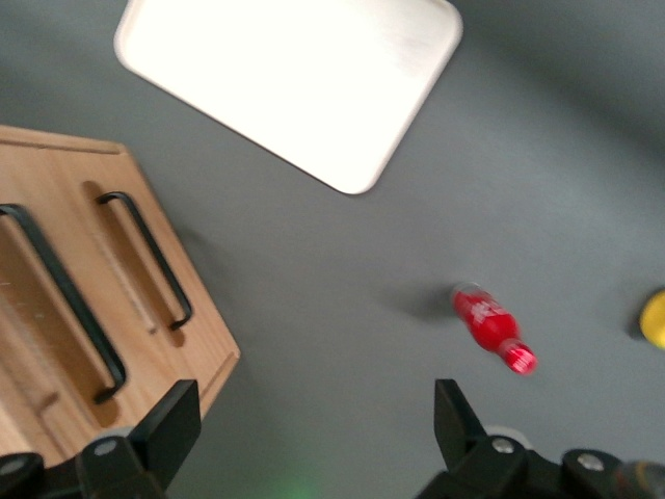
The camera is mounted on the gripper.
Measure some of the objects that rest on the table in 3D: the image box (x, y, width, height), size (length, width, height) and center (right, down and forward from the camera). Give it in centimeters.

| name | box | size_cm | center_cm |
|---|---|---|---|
| red soda bottle | [451, 283, 86, 92] | [4.8, 4.0, 18.6] | [18.6, 8.5, 48.3] |

